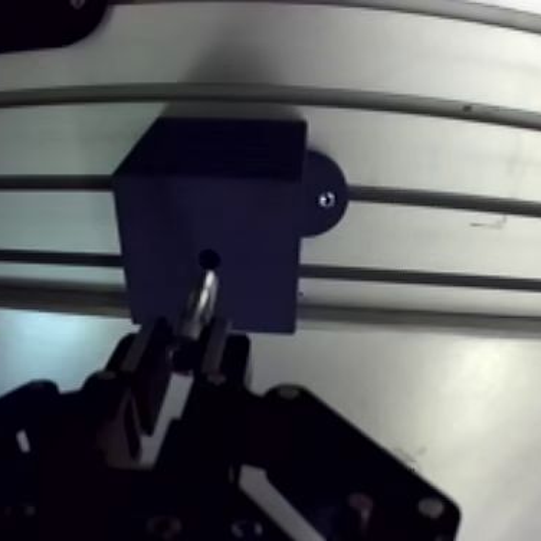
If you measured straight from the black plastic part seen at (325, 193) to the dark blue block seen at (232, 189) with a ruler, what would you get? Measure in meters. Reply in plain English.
The black plastic part seen at (325, 193) and the dark blue block seen at (232, 189) sit about 0.075 m from each other.
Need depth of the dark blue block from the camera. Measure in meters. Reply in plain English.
The range from the camera to the dark blue block is 0.206 m.
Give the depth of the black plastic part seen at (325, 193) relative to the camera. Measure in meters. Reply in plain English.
The camera's distance to the black plastic part seen at (325, 193) comes out to 0.269 m.
